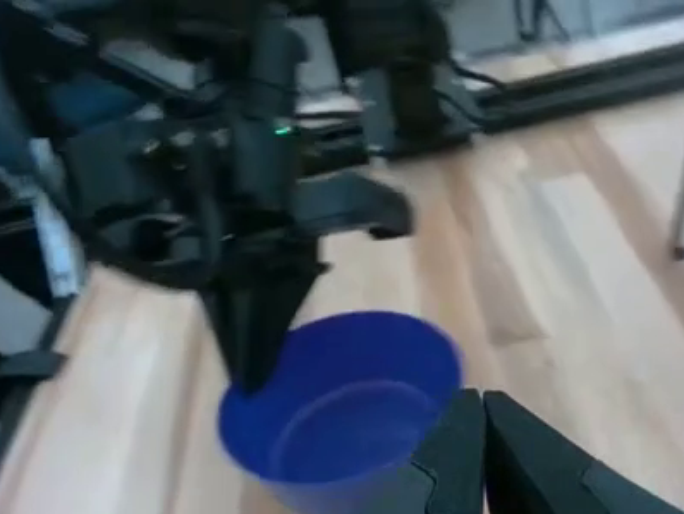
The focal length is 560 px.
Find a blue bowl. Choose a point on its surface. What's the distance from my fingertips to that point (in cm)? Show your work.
Where the fingertips would meet: at (480, 408), depth: about 10.9 cm
Blue bowl: at (334, 423), depth: about 30.0 cm
Ahead = object depth - fingertip depth = 30.0 - 10.9 = 19.1 cm
Right of the fingertips: about -6.0 cm
Down from the fingertips: about 4.1 cm
Total distance = sqrt(ahead^2 + right^2 + down^2) = sqrt(19.1^2 + (-6.0)^2 + 4.1^2) = 20.4 cm
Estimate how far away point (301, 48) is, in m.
0.30
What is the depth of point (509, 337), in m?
0.40
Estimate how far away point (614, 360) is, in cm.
37.4
